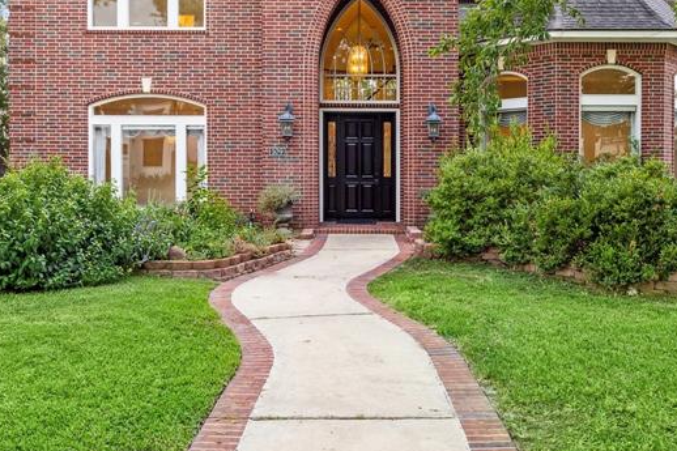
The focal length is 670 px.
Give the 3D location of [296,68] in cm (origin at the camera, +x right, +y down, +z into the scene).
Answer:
(-81, -305, 1279)

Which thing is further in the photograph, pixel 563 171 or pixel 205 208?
pixel 205 208

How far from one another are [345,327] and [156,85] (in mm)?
8917

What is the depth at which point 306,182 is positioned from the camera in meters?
13.0

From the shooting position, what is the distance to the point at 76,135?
44.5ft

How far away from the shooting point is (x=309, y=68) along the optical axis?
12.8 meters

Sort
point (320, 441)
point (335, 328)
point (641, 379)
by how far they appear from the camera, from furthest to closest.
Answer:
point (335, 328) → point (641, 379) → point (320, 441)

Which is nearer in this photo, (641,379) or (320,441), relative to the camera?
(320,441)

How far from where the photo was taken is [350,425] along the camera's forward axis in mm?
3882

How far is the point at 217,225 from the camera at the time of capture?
10867mm

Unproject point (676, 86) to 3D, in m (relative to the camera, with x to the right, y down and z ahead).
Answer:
(7.12, -2.93, 13.65)

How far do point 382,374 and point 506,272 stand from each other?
4390 mm

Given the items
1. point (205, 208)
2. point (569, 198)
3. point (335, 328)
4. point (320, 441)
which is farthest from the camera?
point (205, 208)

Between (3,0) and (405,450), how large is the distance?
24864 millimetres

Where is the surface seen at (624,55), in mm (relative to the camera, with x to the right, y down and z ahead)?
(5674, -3381, 12868)

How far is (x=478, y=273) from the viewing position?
8600 millimetres

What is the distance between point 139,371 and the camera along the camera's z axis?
15.4 ft

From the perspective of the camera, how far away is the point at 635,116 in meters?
13.1

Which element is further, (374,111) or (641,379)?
(374,111)

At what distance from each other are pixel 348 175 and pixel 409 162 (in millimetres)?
1406

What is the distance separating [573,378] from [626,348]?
930 millimetres

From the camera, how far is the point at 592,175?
8424mm

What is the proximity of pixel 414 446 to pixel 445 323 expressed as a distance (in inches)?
99.2
